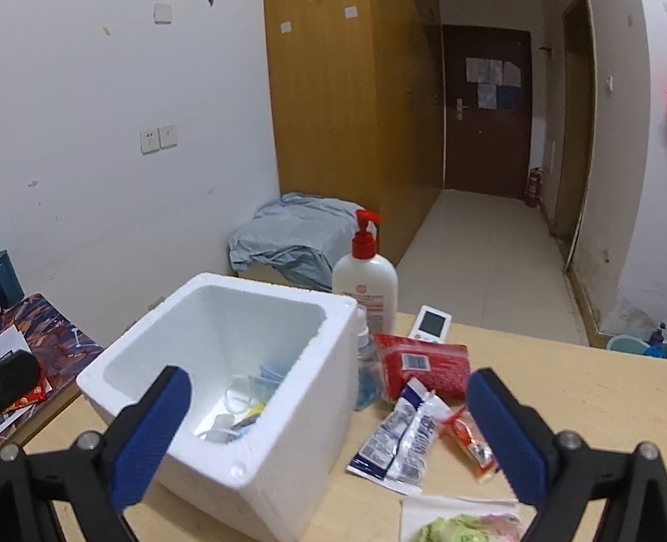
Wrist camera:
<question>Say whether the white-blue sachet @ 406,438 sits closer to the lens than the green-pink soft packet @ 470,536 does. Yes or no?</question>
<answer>no</answer>
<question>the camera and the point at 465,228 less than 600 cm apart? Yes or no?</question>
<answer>yes</answer>
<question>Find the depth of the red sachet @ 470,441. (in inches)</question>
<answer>roughly 11.1 in</answer>
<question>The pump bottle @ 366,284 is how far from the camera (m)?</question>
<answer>roughly 0.378 m</answer>
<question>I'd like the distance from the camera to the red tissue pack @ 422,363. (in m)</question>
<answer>roughly 0.342 m</answer>
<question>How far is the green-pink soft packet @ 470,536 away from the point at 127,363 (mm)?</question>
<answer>roughly 320 mm</answer>
